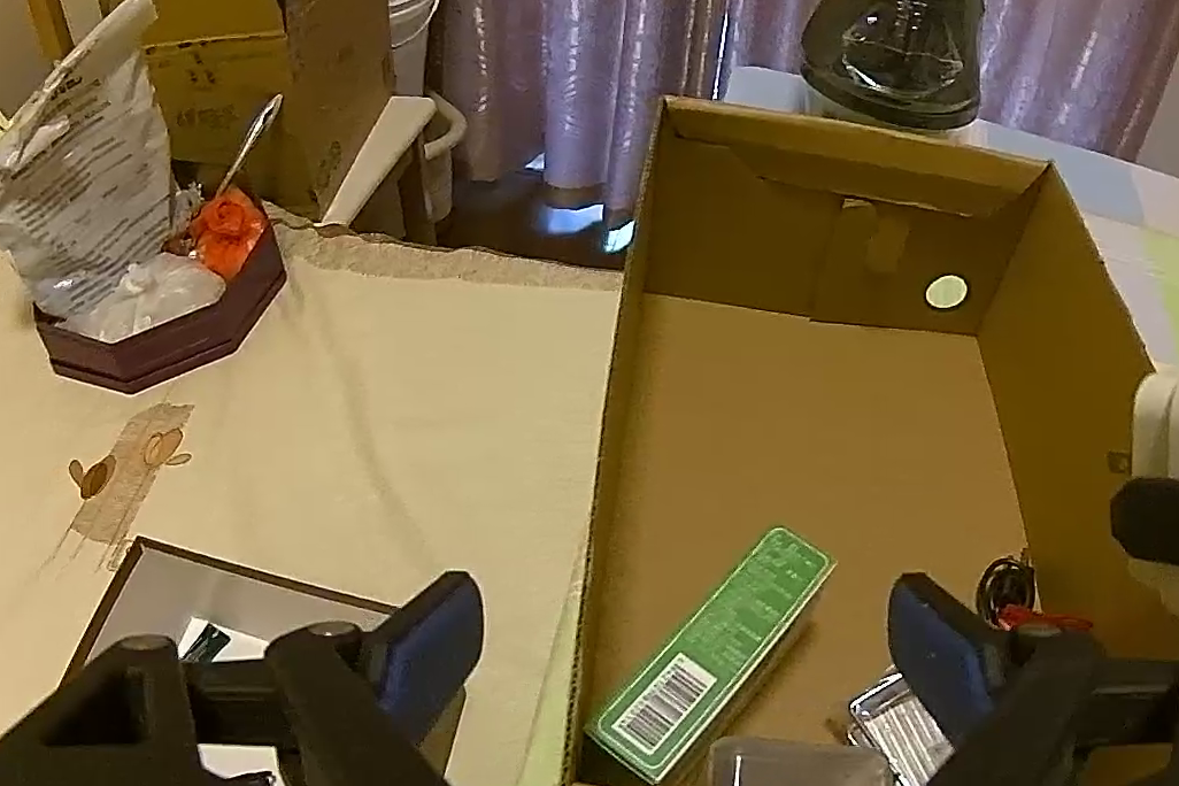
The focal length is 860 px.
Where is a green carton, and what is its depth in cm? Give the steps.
Position in the image: (716, 661)
Edge pixels: (682, 624), (749, 682)
Size in the image = √((749 - 682)² + (682 - 624)²) = 89 px
Actual size ≈ 3.1 cm
Distance from the camera = focal length × actual size / size in the image = 860 × 3.1 / 89 = 30.0 cm
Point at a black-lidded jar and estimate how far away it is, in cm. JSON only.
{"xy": [894, 29], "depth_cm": 50.2}
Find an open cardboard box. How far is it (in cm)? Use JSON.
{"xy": [1062, 362], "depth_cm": 39.2}
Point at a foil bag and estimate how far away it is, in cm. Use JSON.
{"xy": [89, 176], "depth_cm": 75.6}
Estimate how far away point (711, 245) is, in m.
0.47
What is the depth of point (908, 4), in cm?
49.4
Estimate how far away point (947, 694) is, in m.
0.11
